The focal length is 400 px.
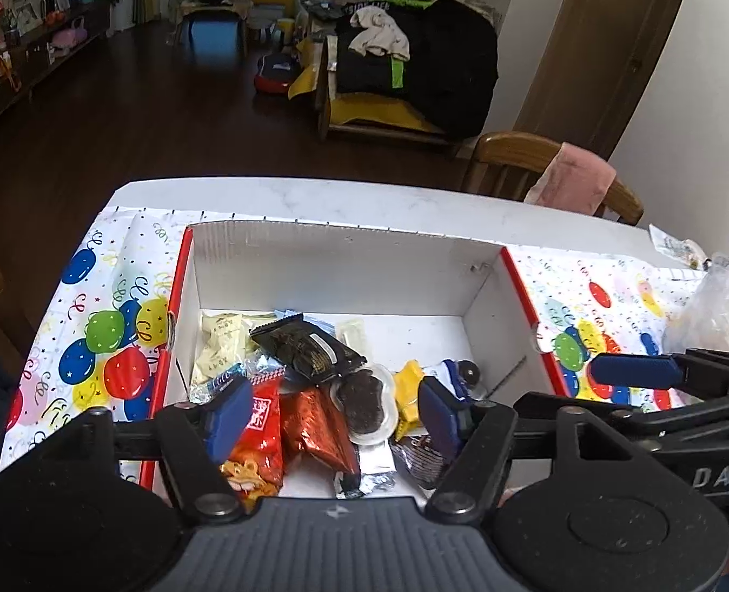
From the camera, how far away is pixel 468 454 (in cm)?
7.8

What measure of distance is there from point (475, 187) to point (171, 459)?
874 mm

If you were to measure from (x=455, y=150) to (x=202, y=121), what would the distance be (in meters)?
1.411

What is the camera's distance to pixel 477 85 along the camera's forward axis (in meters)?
1.750

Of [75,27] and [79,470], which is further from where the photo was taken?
[75,27]

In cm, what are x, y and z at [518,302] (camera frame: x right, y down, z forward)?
(13.3, 0.6, 33.0)

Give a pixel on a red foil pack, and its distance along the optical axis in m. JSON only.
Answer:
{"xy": [313, 425], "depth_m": 0.272}

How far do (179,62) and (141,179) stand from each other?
164.3 centimetres

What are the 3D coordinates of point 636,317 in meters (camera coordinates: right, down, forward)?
(0.415, 0.034, 0.514)

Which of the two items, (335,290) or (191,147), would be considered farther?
(191,147)

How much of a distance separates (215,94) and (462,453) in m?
2.664

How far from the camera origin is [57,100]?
191.8cm

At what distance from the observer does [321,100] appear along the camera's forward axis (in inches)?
72.36

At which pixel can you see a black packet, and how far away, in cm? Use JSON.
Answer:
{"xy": [305, 350], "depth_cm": 30.7}

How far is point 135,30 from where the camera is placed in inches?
119.38

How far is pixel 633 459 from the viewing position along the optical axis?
6.7 cm

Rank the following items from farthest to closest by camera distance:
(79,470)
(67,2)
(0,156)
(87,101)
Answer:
1. (67,2)
2. (87,101)
3. (0,156)
4. (79,470)

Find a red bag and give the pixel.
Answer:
(259,431)

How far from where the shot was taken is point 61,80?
212.9 cm

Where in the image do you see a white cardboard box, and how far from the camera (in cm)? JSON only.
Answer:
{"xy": [340, 263], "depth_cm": 35.3}

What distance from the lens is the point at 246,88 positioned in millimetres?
2311

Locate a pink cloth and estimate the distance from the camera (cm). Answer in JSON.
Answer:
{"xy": [573, 182], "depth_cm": 81.0}
